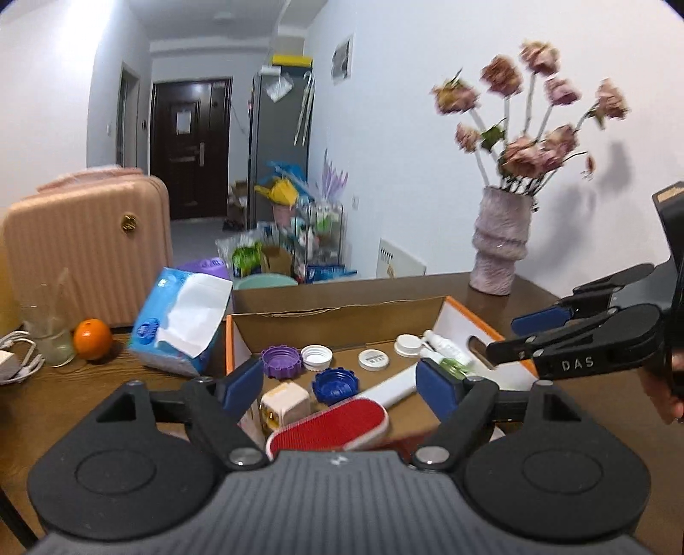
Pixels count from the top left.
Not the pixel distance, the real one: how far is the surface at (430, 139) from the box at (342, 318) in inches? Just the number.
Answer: 42.9
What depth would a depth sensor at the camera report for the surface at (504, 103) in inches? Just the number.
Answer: 31.6
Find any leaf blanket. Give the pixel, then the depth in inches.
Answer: can't see any leaf blanket
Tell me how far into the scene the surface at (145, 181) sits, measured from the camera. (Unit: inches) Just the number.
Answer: 15.3
